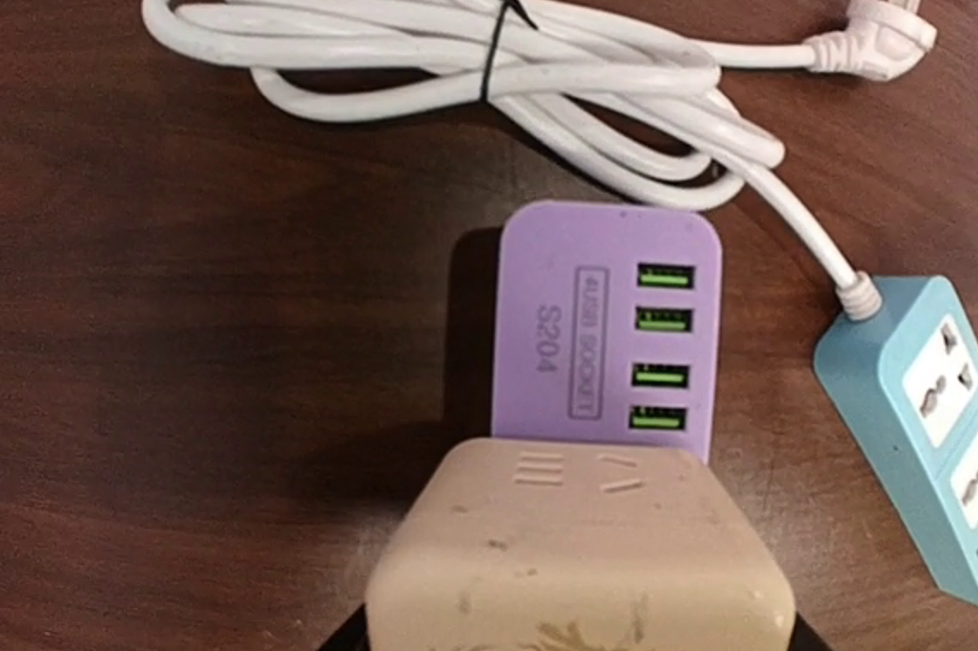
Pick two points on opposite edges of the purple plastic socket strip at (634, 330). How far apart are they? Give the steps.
Actual size ≈ 4.8 cm
Edges: (497, 320), (718, 337)
Size in pixels = √((718 − 497)² + (337 − 320)²) = 222 px
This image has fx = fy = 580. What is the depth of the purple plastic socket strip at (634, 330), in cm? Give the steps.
Depth = focal length × actual size ÷ size in pixels = 580 × 4.8 ÷ 222 = 12.5 cm
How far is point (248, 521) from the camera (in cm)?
13.6
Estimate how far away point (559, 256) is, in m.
0.12
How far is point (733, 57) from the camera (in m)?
0.17
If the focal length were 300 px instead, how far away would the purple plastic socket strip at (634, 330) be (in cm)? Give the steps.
Depth = focal length × actual size ÷ size in pixels = 300 × 4.8 ÷ 222 = 6.5 cm
